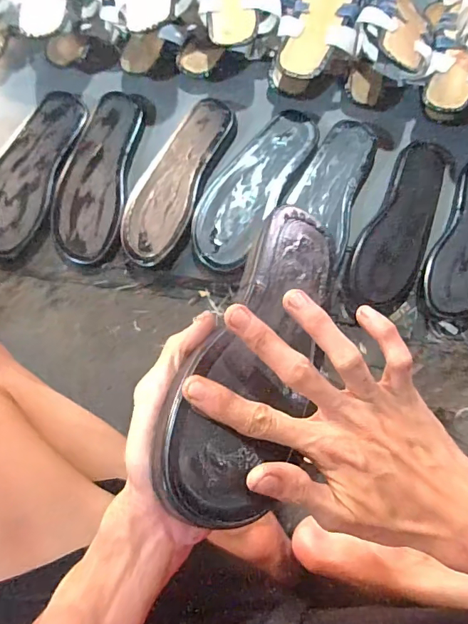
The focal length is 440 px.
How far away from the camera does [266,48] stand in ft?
2.271

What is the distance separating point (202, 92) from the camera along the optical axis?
714mm

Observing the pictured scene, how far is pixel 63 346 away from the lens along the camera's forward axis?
0.627 meters

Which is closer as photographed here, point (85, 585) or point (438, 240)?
point (85, 585)

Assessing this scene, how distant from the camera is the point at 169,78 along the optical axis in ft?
2.359

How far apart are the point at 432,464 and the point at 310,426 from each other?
0.256 ft

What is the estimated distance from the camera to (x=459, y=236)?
64.1 cm

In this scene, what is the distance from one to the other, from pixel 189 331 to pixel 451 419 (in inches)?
19.08

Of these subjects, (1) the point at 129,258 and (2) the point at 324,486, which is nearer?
(2) the point at 324,486

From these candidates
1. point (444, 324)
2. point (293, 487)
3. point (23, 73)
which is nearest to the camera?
point (293, 487)

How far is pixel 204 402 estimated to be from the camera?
258mm

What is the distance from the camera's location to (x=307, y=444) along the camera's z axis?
260 mm

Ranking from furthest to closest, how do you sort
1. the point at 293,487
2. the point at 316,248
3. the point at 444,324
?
the point at 444,324 > the point at 316,248 > the point at 293,487

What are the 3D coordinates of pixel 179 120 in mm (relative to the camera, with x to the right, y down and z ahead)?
(-77, -278, 702)

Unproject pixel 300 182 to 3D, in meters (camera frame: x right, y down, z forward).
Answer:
(0.098, -0.179, 0.642)

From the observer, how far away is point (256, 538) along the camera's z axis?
18.22 inches

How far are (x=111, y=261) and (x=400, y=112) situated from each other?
491mm

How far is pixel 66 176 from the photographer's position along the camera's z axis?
0.685 metres

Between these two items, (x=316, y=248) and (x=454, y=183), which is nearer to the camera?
(x=316, y=248)

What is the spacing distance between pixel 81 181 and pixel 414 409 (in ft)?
1.907

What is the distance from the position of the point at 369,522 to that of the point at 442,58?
659 millimetres

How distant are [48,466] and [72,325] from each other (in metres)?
0.318

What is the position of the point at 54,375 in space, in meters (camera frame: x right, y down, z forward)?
(-0.239, 0.091, 0.619)
